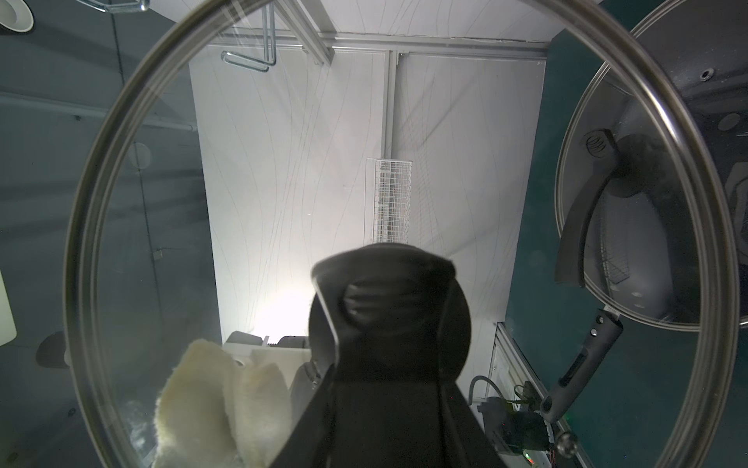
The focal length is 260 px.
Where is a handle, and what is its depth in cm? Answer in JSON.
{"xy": [598, 140], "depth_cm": 28.5}
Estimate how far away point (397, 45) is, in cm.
66.4
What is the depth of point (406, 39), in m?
0.659
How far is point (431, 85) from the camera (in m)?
0.700
